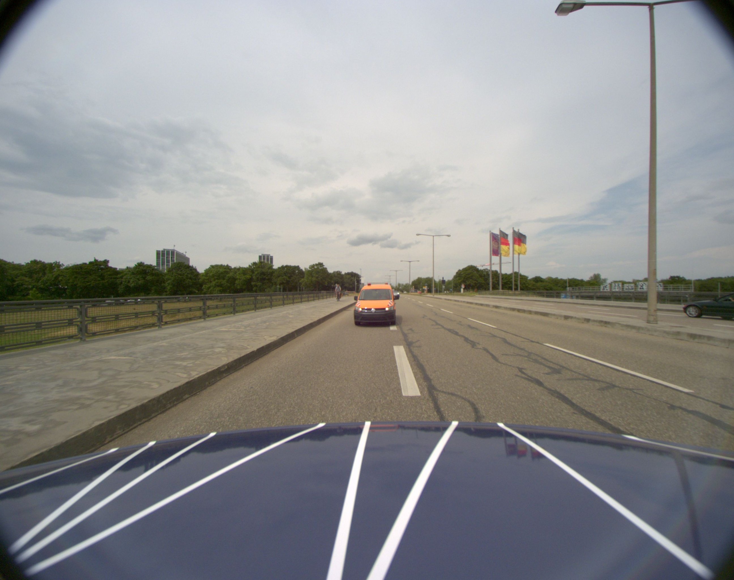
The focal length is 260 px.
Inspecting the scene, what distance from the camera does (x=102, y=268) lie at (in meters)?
79.1

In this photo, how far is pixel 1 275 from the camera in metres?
70.0

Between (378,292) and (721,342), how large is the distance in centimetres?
1069

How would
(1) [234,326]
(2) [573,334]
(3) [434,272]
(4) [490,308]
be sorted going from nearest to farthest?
(2) [573,334], (1) [234,326], (4) [490,308], (3) [434,272]

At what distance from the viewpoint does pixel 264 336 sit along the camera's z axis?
27.1 feet

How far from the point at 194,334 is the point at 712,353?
1381cm

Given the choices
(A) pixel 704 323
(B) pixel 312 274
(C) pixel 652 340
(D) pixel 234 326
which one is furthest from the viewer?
(B) pixel 312 274

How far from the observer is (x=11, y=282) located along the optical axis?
71408 millimetres

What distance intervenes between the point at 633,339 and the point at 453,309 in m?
11.4

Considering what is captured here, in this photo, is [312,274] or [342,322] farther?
[312,274]

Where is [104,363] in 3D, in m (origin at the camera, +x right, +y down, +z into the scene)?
(-5.29, 1.42, 5.17)

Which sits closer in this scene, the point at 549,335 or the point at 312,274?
the point at 549,335

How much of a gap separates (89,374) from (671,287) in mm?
68212

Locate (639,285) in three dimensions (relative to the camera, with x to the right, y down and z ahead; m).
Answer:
(49.97, -1.36, 47.45)

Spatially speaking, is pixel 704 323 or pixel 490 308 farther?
pixel 490 308

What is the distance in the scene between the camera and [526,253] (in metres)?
76.5

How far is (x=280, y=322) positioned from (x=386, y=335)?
4.82m

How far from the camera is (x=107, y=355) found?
19.0 feet

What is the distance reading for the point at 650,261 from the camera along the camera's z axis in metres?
8.01

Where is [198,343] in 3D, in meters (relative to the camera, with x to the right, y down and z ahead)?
(-4.66, 1.39, 7.07)

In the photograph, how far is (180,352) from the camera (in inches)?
244

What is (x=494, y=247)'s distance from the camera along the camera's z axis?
78.7 meters

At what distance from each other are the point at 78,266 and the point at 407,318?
107 metres
